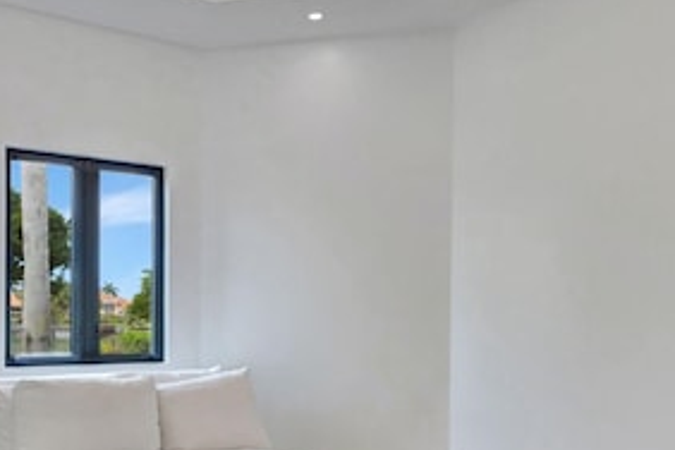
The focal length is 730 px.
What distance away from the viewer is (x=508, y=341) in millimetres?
4291

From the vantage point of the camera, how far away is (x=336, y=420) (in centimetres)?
469

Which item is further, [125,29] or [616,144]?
[125,29]

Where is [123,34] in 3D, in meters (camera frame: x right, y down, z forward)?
(-1.39, -1.21, 4.73)

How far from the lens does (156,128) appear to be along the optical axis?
4.83 m

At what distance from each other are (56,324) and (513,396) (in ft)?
9.14

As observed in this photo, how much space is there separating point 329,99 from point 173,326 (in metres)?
1.82

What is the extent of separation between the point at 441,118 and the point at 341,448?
2.21 metres

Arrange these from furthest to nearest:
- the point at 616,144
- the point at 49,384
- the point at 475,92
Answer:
the point at 475,92 > the point at 616,144 > the point at 49,384

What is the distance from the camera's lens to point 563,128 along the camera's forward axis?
13.6ft

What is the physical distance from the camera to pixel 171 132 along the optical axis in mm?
4900

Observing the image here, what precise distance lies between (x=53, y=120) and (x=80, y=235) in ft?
2.36

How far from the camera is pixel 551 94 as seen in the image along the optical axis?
422cm

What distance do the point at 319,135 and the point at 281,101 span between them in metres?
0.35

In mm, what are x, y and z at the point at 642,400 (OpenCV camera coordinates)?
(1458, 864, 3634)

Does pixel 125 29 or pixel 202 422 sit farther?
pixel 125 29

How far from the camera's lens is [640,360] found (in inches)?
145

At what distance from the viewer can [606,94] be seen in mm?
3969

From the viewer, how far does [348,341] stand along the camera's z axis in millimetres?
4735

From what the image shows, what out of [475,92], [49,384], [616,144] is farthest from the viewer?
[475,92]

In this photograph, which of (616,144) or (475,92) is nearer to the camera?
(616,144)

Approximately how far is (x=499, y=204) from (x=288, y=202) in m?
1.34

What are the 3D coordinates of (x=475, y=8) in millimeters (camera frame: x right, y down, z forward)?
(779, -1245, 4565)
